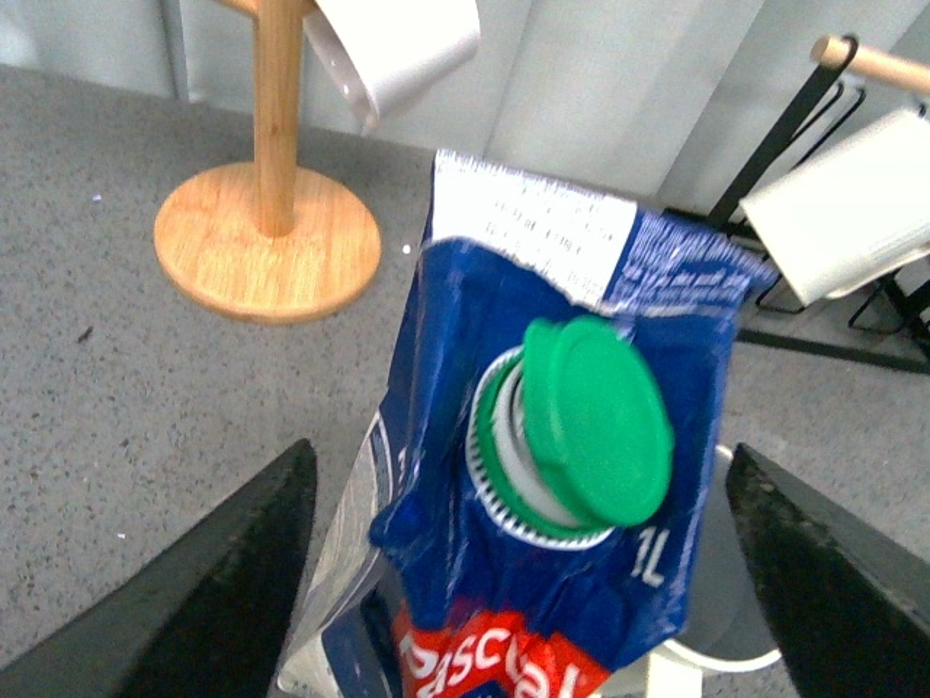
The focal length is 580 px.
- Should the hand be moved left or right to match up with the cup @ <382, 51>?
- Left
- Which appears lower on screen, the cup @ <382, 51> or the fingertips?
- The fingertips
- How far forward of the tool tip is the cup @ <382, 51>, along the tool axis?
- ~20.7 cm
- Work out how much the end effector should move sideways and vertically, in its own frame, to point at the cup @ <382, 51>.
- 4.6 cm to the left, 5.7 cm up
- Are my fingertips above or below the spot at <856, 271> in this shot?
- Below
